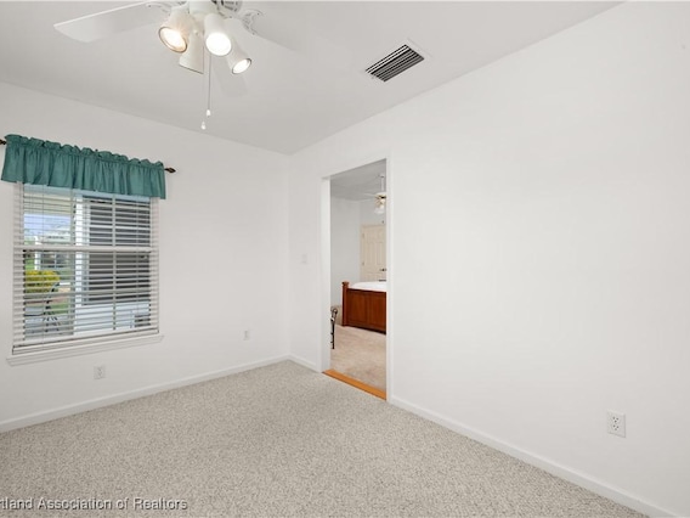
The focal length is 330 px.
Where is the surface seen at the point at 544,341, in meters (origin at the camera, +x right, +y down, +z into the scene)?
(1.24, 0.51, 2.03)

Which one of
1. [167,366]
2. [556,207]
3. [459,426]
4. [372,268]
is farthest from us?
[372,268]

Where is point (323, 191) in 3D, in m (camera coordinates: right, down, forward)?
(-0.24, -0.78, 3.87)

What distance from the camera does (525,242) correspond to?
2.11m

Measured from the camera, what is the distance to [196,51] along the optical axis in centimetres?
162

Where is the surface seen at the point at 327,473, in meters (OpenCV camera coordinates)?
(-0.10, 1.31, 2.04)

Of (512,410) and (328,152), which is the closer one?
(512,410)

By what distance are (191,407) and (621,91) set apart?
3.77 metres

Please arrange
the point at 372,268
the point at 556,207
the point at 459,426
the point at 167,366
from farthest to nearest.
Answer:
1. the point at 372,268
2. the point at 167,366
3. the point at 459,426
4. the point at 556,207

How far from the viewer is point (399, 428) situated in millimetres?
2555

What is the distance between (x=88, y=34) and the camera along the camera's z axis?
1.55 metres

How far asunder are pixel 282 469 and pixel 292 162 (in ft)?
11.1

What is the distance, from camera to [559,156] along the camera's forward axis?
6.45 feet

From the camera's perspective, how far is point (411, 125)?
9.22 feet

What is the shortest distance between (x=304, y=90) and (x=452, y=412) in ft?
9.16

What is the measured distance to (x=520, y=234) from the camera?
2137 mm

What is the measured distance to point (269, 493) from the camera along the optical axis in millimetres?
1883

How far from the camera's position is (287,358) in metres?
4.30

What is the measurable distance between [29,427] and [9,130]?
229 centimetres

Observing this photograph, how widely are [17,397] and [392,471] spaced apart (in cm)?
290

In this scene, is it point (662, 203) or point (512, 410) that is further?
point (512, 410)

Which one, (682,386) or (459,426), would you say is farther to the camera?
(459,426)

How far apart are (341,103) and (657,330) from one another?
106 inches
